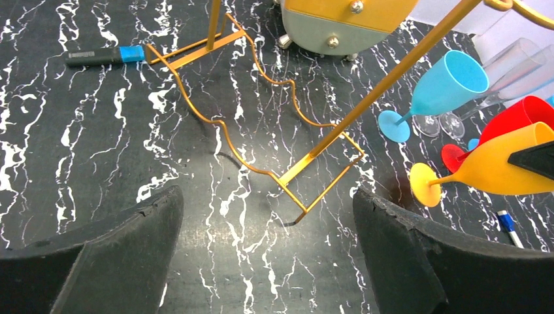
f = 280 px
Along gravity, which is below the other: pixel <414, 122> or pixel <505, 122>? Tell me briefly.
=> Pixel <414, 122> is lower.
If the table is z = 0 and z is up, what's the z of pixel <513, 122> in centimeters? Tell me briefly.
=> It's 14.4 centimetres up.
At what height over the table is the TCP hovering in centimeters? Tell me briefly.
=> I'd estimate 24.8 centimetres.
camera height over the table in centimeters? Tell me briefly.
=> The camera is at 38.4 centimetres.
